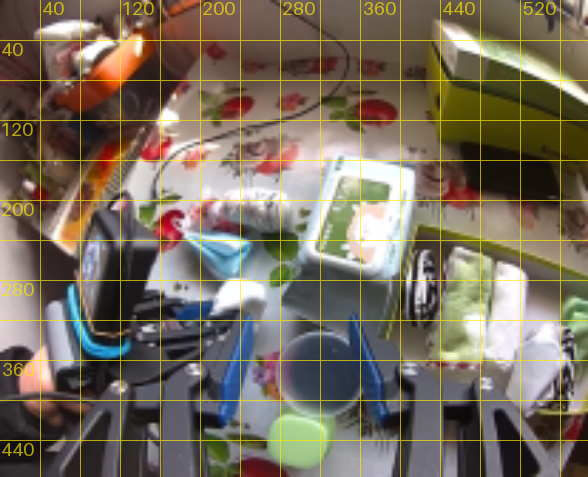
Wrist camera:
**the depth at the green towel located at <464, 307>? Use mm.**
Roughly 186 mm.

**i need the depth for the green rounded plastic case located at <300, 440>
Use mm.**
Roughly 162 mm.

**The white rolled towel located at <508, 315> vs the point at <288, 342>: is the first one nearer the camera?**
Yes.

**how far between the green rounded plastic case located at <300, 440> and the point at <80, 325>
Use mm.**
Roughly 177 mm.

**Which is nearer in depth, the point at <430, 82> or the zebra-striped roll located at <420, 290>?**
The zebra-striped roll located at <420, 290>.

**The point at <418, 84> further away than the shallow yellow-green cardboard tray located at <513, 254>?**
Yes.

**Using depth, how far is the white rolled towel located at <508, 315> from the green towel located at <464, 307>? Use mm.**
Roughly 58 mm.

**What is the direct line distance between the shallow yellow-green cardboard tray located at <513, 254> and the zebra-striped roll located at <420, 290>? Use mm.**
Roughly 118 mm.

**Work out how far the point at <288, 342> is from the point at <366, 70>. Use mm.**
Roughly 466 mm.

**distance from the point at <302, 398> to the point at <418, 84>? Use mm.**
Roughly 485 mm.

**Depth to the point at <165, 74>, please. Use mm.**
Roughly 503 mm.

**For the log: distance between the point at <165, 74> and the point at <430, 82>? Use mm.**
Roughly 582 mm.

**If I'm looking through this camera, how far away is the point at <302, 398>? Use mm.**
Roughly 178 mm.

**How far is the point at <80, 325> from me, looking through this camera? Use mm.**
Roughly 113 mm.

